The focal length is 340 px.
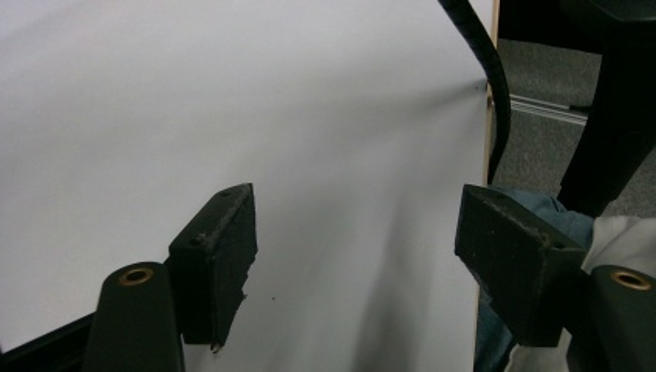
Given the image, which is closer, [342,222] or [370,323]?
[370,323]

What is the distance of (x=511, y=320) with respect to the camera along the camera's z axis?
7.6cm

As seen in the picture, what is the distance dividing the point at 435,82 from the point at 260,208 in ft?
0.46

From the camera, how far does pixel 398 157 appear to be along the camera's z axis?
6.89 inches

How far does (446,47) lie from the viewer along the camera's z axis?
24.4 cm

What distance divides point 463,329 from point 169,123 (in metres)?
0.18

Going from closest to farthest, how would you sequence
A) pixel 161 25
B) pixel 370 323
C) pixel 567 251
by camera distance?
pixel 567 251
pixel 370 323
pixel 161 25

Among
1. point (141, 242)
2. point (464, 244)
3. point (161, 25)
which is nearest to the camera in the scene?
point (464, 244)

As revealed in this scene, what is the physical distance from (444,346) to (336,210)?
0.07m

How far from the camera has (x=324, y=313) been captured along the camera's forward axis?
125 millimetres

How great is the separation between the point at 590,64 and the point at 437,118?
1641mm

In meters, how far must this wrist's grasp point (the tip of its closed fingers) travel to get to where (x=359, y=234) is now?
0.04

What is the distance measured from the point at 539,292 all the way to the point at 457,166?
4.30 inches

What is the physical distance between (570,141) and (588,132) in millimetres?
882

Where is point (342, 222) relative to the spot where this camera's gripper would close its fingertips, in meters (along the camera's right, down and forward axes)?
(-0.003, 0.010, 0.037)

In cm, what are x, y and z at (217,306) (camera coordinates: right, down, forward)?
(-2.3, 2.6, 7.1)

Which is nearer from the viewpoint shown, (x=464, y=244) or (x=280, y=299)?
(x=464, y=244)

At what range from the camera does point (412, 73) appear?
223mm

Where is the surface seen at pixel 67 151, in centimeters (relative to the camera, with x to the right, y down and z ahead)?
(-13.8, -1.8, 17.6)

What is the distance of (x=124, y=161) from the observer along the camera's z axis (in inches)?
6.75

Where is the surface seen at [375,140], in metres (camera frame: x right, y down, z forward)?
(0.027, -0.025, 0.183)

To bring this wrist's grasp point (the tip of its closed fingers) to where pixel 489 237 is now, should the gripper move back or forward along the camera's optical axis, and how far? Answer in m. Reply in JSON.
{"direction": "back", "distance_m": 0.028}

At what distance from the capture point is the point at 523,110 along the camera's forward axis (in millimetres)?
1187

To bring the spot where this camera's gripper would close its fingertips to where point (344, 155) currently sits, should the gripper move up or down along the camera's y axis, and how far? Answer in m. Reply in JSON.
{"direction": "up", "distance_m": 0.022}

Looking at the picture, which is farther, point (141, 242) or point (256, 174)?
point (256, 174)

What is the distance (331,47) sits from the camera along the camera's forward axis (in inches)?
9.54

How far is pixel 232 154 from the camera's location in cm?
17.6
